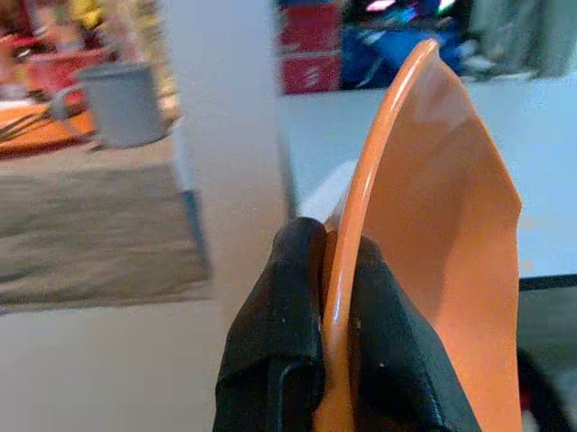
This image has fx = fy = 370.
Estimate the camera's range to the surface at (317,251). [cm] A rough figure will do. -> 8 centimetres from the camera.
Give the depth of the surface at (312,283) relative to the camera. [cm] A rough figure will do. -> Its depth is about 7 centimetres.
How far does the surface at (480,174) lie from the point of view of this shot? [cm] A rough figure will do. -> Roughly 17 centimetres.
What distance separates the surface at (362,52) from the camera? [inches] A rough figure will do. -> Roughly 35 inches from the viewpoint.
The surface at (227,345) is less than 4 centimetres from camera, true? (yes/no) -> No.
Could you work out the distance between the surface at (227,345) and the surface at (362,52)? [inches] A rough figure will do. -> My estimate is 37 inches.
